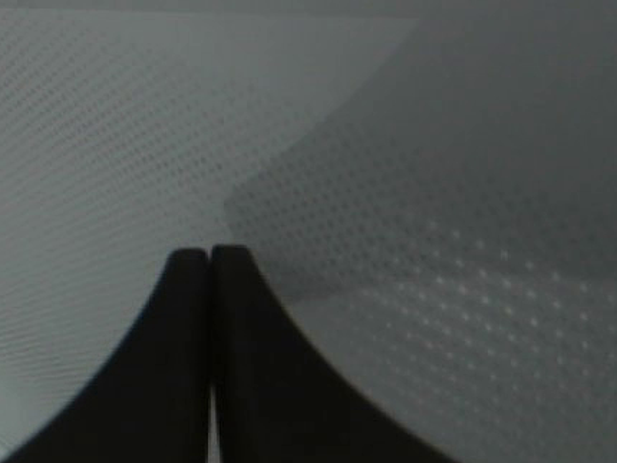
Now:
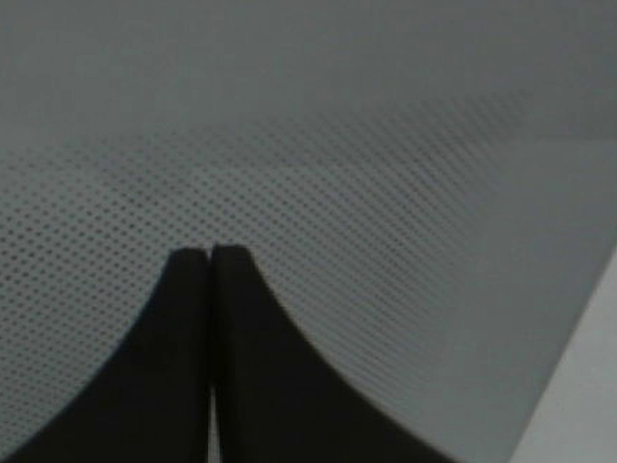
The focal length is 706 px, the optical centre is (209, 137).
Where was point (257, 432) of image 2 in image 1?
on the gripper
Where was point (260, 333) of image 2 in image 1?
on the gripper
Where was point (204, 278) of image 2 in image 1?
on the gripper
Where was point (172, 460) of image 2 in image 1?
on the gripper
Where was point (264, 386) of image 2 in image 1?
on the gripper
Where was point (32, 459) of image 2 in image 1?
on the gripper
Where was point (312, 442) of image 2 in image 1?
on the gripper
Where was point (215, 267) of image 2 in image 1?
on the gripper
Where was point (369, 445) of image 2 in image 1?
on the gripper
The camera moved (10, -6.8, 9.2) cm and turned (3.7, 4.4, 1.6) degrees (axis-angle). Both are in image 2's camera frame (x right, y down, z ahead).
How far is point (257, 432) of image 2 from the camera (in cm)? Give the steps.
Same point in image 1: it moves with the camera, so can't triangulate
Depth ≈ 6.9 cm
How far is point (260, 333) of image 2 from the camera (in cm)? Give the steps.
Same point in image 1: it moves with the camera, so can't triangulate
Depth ≈ 8.9 cm
